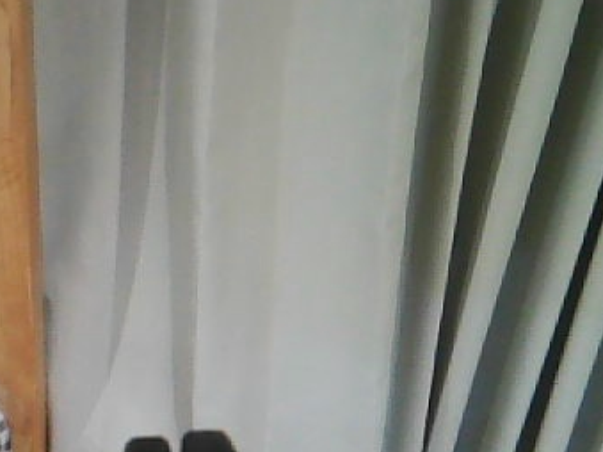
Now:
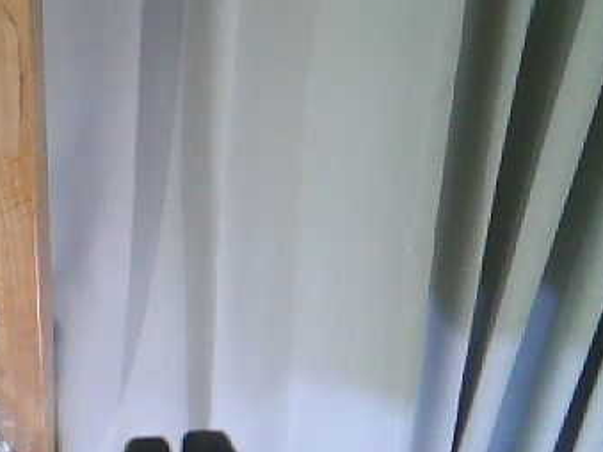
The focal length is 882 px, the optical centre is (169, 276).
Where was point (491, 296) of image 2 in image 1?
[464, 274]
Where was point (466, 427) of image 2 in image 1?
[441, 398]
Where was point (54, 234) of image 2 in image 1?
[44, 213]
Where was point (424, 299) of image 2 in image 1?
[397, 275]
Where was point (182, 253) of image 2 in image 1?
[167, 232]
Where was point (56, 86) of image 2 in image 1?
[45, 71]
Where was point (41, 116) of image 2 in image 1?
[31, 99]
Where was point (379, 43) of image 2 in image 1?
[353, 30]
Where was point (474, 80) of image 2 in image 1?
[444, 66]
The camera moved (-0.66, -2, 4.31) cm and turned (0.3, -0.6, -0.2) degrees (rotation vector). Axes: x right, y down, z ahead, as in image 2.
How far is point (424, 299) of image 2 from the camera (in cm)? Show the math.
Match in image 1: (397, 275)
Lens distortion: small
With the camera's turn undone = (397, 275) rotated by (-0.3, 0.6, 0.2) degrees = (407, 280)
Disparity in y = 280 − 299 = -19 px
Pixels from centre = 280 − 276 = 4 px
Depth = (focal length × move down − pixels from centre × move ahead) ÷ disparity = (882 × (-2) − 4 × 4.31) ÷ (-19) = (-1764 − 17.24) ÷ (-19) = -1781.24 ÷ (-19) = 93.7 cm
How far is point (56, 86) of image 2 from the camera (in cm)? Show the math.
Match in image 1: (45, 71)
Lens distortion: small
With the camera's turn undone = (45, 71) rotated by (-0.3, 0.6, 0.2) degrees = (55, 76)
Disparity in y = 76 − 86 = -10 px
Pixels from centre = 76 − 276 = -200 px
Depth = (focal length × move down − pixels from centre × move ahead) ÷ disparity = (882 × (-2) − (-200) × 4.31) ÷ (-10) = (-1764 − (-862)) ÷ (-10) = -902 ÷ (-10) = 90.2 cm
